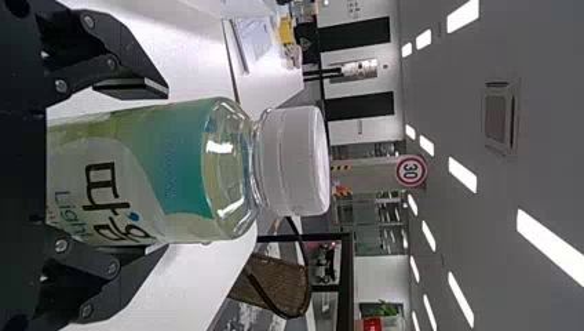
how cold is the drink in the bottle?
i can't tell its temperature from a photo.
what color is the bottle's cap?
white
Of the surface at <400, 126> and the bottle @ <157, 173>, which sits deeper in the scene?
The surface at <400, 126>.
Ranking the surface at <88, 164> and the surface at <393, 122> by distance from the camera, which comes out farther?
The surface at <393, 122>.
The white cap @ <292, 160> is less than 90 mm from camera, true? True or false?
False.
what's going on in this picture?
a black gripper is holding a plastic drink bottle in a bright indoor space with tables, a chair and rows of ceiling lights, and the view is turned sideways.
At what distance from the camera does the surface at <130, 215> appear?
130 mm.
